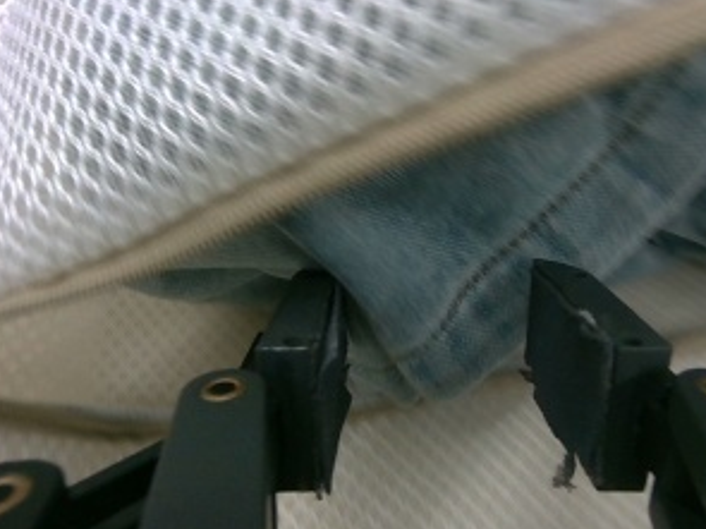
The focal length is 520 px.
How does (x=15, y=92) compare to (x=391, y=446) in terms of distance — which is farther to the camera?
(x=391, y=446)

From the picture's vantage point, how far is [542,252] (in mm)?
97

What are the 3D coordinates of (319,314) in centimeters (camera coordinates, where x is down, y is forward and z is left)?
(0.8, 8.2, 0.5)

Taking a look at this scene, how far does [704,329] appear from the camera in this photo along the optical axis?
139mm

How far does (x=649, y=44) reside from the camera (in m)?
0.066

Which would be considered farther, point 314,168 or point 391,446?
point 391,446

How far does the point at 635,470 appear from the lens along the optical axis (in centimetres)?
7.1

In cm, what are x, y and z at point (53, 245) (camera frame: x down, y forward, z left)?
(-0.3, 9.4, 5.1)

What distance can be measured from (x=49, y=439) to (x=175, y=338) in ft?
0.124

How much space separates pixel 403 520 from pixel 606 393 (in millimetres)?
75

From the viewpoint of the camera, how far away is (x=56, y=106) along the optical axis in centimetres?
9.5

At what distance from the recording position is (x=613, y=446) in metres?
0.071

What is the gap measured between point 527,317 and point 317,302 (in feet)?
0.135

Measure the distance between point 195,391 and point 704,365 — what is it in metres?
0.136

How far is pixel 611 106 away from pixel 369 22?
6.5 centimetres

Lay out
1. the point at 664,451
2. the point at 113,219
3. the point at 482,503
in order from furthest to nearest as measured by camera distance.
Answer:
the point at 482,503
the point at 113,219
the point at 664,451

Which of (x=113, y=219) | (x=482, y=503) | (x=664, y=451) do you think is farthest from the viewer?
(x=482, y=503)

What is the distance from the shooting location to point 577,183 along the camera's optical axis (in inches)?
3.82

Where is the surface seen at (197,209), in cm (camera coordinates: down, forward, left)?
(-0.9, 8.7, 2.5)

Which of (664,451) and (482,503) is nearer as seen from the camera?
(664,451)

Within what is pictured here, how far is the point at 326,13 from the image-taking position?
0.254ft

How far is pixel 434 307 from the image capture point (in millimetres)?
95

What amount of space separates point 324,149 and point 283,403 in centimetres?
3.8
